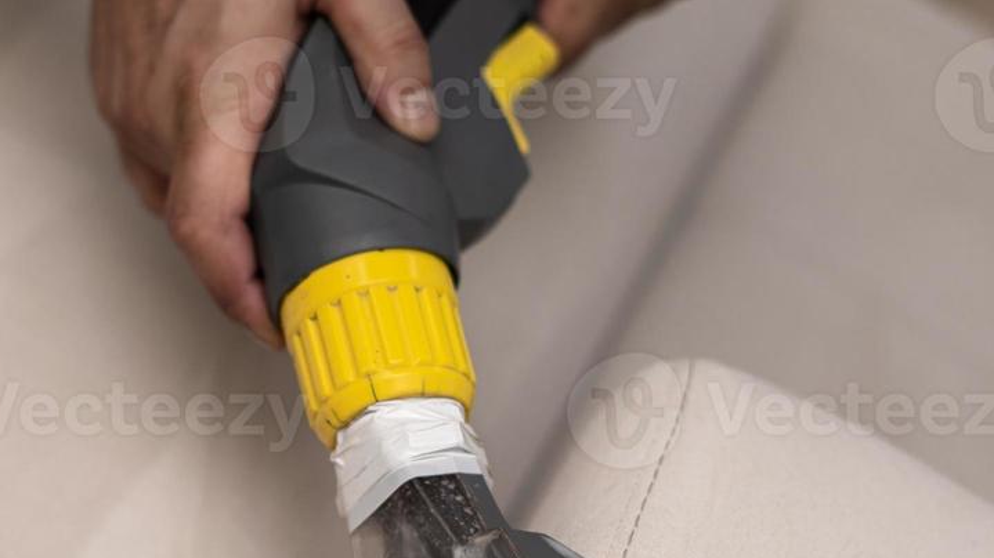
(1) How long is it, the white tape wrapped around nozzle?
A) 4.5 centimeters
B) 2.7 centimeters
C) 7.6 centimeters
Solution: A)
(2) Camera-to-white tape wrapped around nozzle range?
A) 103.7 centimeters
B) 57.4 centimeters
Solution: B)
